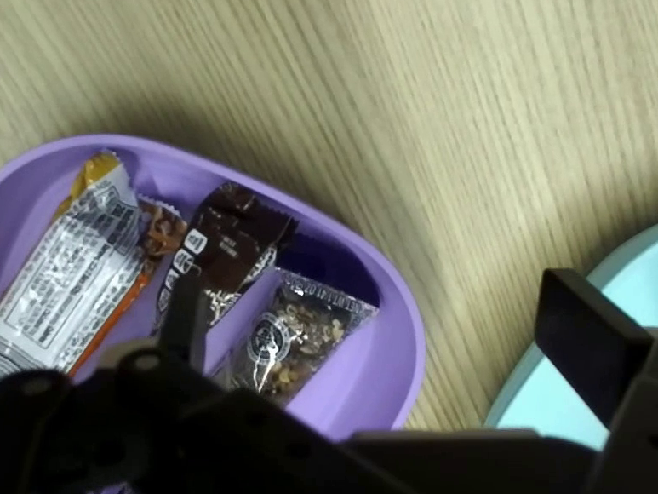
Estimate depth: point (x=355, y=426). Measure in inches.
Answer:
around 10.7 inches
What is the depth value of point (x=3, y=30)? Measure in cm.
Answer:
around 21.0 centimeters
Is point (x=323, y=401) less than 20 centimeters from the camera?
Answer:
no
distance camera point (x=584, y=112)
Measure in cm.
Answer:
around 24.3 centimeters
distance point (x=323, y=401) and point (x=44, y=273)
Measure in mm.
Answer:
around 132 millimeters
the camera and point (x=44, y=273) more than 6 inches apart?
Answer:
yes
